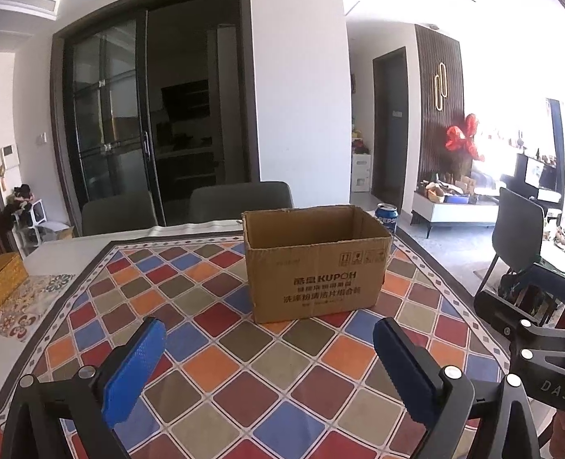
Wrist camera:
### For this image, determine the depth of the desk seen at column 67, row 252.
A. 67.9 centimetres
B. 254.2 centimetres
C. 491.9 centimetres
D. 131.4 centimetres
A

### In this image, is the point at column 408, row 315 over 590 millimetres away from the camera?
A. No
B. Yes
A

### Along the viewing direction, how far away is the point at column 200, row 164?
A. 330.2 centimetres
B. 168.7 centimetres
A

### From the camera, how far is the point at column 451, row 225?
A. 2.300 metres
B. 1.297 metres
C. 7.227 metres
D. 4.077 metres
A

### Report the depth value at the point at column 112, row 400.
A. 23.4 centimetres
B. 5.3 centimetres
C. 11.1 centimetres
B

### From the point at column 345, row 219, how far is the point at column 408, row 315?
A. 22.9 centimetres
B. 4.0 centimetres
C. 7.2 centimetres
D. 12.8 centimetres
A

